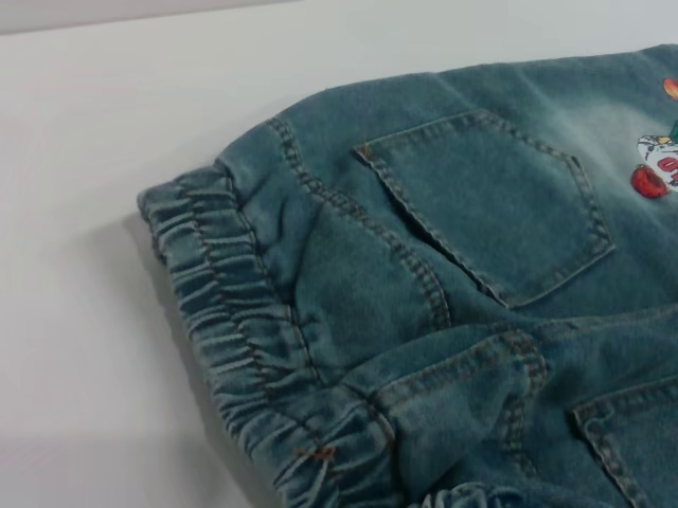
distance camera the waistband @ (228, 319)
around 29.6 cm
Estimate the distance that separates the point at (209, 250) and the waistband @ (228, 319).
around 3.5 cm
What is the Euclidean distance between the point at (395, 301) and the point at (251, 484)?
around 10.5 cm
Guess how far the point at (477, 379) is from the lens.
around 29.4 cm
I want to know how far the point at (547, 259) is from the camera.
around 38.5 cm
Could you work out the distance between the point at (102, 138) and the point at (477, 379)?
around 23.1 cm
The point at (652, 289) to the point at (547, 259), how far?
around 7.2 cm
please estimate depth for the point at (102, 138)
around 34.9 cm
